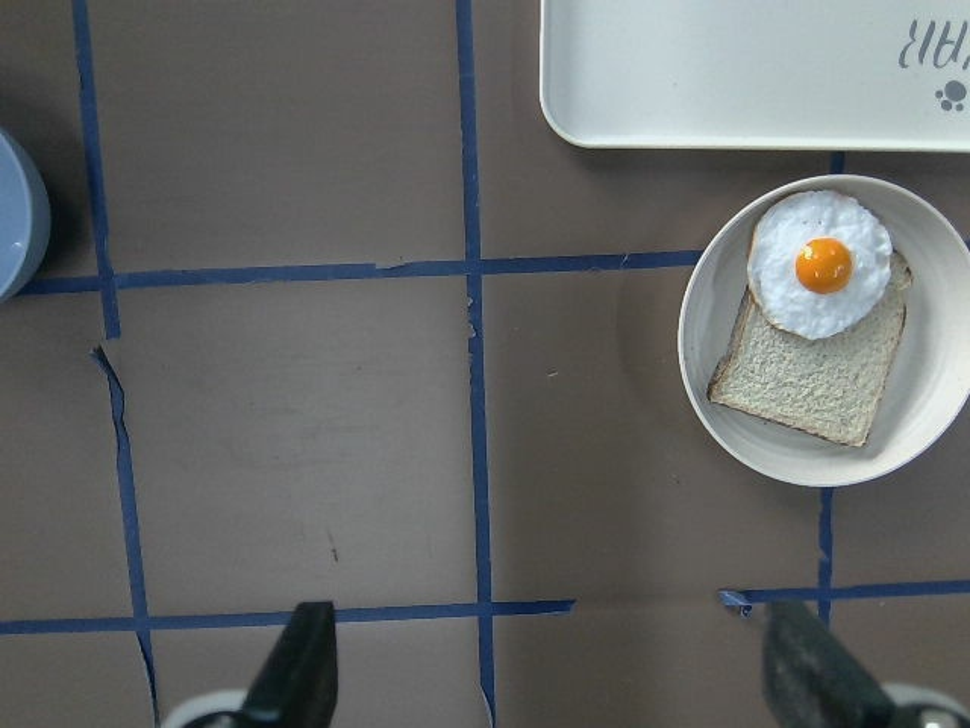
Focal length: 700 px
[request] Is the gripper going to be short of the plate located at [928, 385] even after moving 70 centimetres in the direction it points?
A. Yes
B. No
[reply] B.
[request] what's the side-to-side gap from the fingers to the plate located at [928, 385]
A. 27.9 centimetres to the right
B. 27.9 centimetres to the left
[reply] A.
